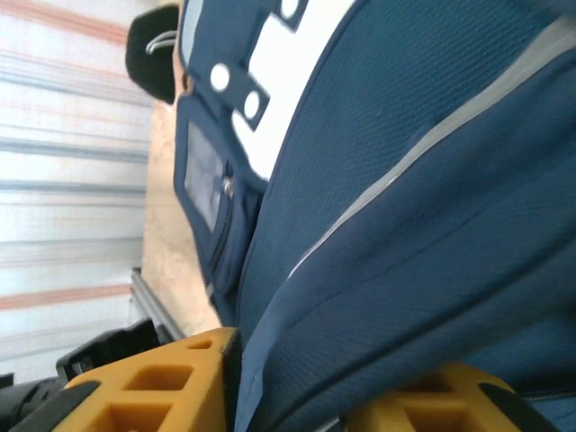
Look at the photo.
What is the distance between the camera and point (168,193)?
59 cm.

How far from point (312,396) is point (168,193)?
57 cm.

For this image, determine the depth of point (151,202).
67 cm.

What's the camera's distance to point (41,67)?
60 cm.

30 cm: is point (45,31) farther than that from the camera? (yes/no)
Yes.

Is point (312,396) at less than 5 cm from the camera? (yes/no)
No.

